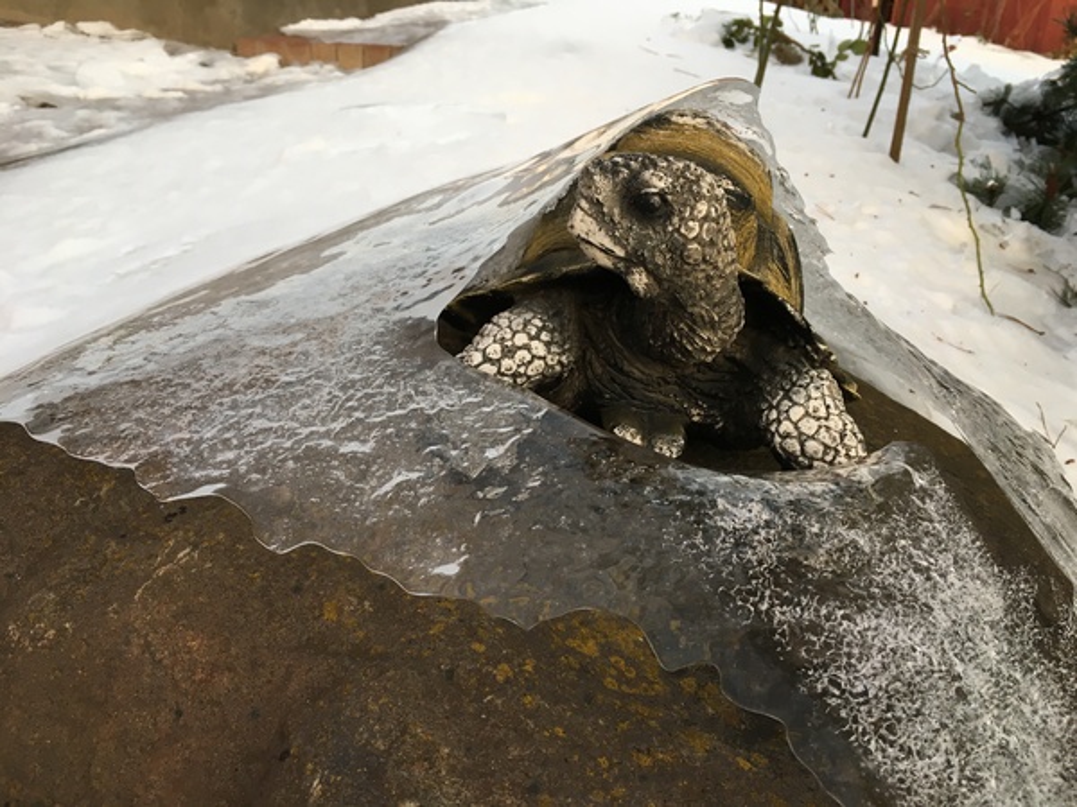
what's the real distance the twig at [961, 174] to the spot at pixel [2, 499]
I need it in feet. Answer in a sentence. They're about 5.8 feet apart.
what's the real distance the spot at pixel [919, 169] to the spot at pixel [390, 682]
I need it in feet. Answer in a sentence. They're about 6.7 feet apart.
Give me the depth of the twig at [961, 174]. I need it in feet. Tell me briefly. Depth: 8.9 feet.
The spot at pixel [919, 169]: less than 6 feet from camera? No
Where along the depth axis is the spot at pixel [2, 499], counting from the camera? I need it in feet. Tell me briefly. 4.9 feet from the camera.
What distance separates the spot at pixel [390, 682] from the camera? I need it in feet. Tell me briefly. 4.2 feet from the camera.
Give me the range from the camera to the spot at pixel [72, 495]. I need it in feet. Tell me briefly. Estimated at 4.8 feet.
